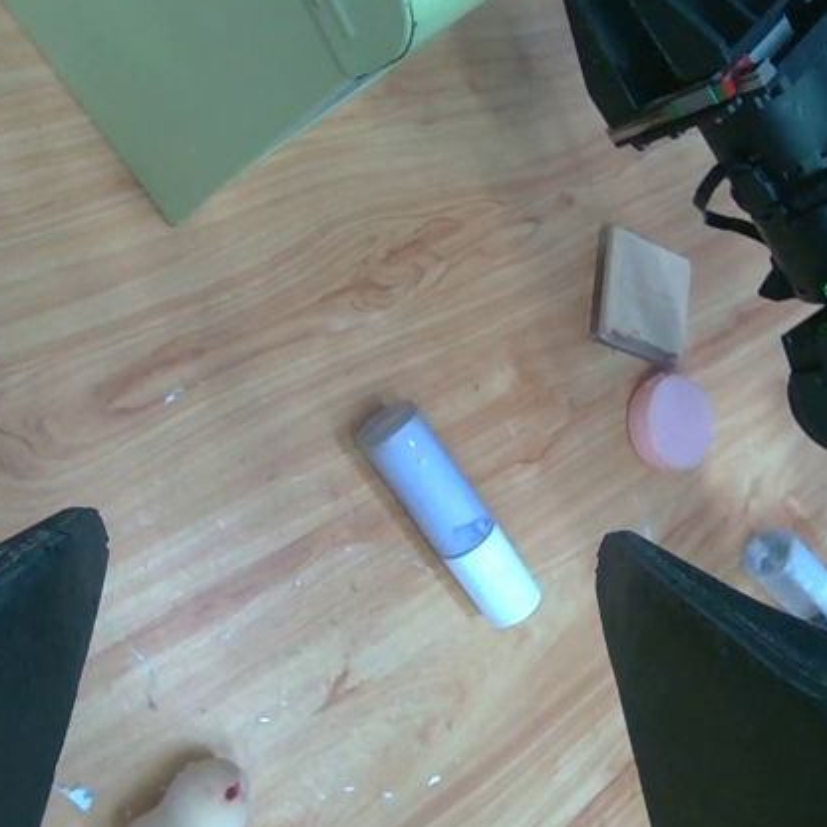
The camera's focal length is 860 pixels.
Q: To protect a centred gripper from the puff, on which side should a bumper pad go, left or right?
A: right
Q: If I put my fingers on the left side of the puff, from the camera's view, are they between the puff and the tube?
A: yes
